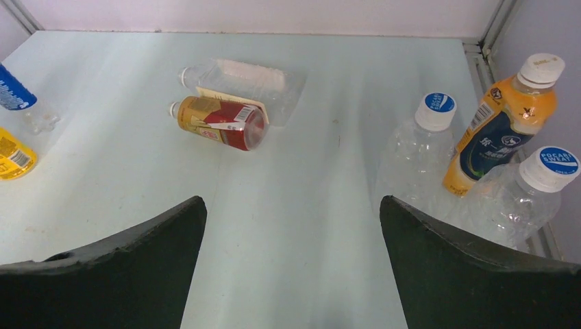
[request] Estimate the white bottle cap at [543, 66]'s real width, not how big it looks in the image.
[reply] about 3.1 centimeters
